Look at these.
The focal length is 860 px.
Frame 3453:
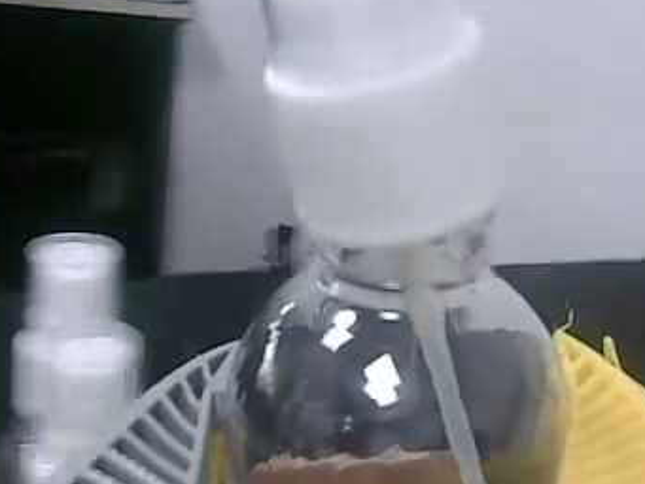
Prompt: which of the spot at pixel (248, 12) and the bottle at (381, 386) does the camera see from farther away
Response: spot at pixel (248, 12)

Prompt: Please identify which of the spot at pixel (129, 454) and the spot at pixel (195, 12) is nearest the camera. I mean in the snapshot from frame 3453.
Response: spot at pixel (129, 454)

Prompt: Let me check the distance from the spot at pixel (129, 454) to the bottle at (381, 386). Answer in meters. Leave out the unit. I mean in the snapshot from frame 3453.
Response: 0.031

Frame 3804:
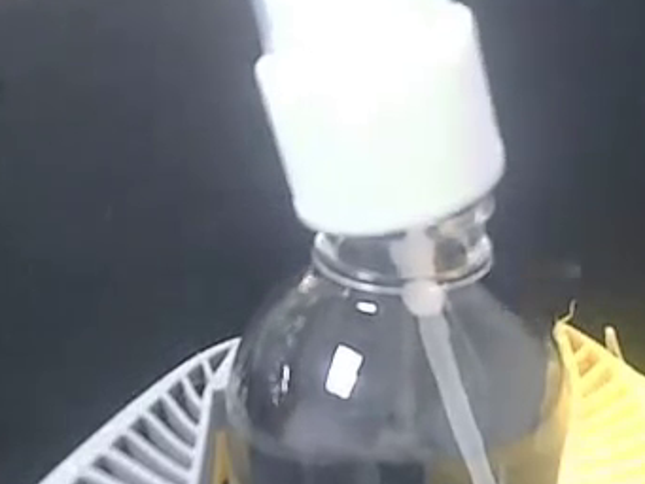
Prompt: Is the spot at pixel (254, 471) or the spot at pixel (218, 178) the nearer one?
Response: spot at pixel (254, 471)

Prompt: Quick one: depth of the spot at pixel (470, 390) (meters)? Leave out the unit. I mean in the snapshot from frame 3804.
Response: 0.094

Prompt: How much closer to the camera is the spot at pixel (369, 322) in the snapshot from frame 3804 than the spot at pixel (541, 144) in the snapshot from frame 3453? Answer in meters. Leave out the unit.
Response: 1.023

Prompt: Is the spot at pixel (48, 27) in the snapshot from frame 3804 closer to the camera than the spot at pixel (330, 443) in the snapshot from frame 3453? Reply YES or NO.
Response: NO.

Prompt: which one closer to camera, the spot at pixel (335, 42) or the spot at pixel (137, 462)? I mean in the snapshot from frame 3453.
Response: spot at pixel (335, 42)

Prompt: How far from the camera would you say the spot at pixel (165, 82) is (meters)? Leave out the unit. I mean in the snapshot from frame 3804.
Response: 0.382

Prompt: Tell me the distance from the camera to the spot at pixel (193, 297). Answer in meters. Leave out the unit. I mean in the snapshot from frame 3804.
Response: 0.281

